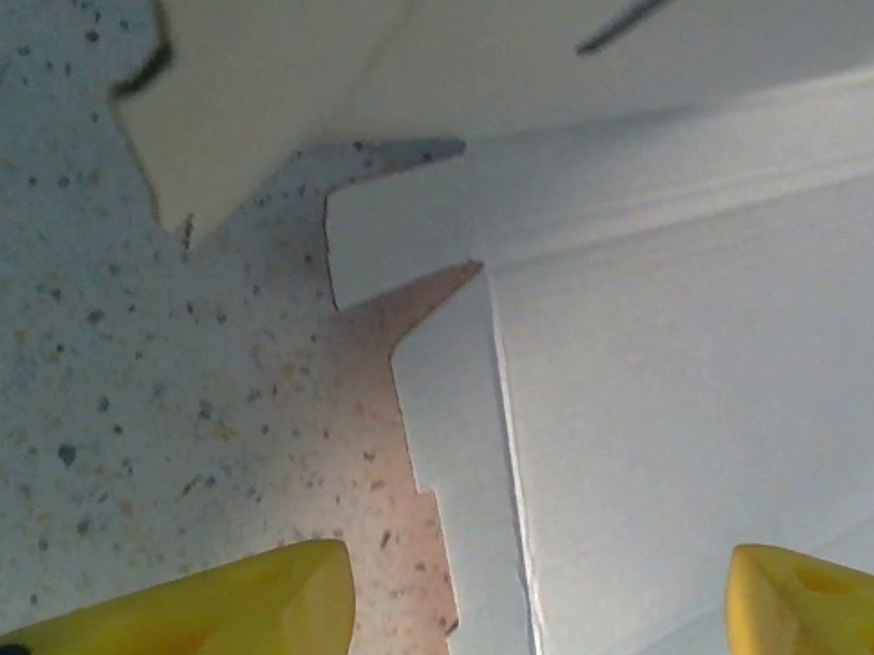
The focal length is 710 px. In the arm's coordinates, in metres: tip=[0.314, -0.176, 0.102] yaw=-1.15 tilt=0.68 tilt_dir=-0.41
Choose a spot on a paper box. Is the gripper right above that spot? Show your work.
Paper box: at (723, 334)
Where the gripper would land: (352, 452)
Offset right in the picture ≈ 0.119 m
Offset up in the picture ≈ 0.026 m
Picture right, in the arm's axes = (cos(yaw), sin(yaw)) = (cos(-1.15), sin(-1.15)) = (0.408, -0.913)
Picture up, in the arm's axes = (-sin(yaw), cos(yaw)) = (0.913, 0.408)
Move = offset right × picture right + offset up × picture up = 0.119 × (0.408, -0.913) + 0.026 × (0.913, 0.408) = (0.072, -0.098) m
Target = tip + move = (0.314, -0.176) + (0.072, -0.098) = (0.386, -0.274) m
Distance to move = √(0.072² + (-0.098)²) = 0.122 m
Lined up (within 0.02 m)? 0.122 ≥ 0.02, so no
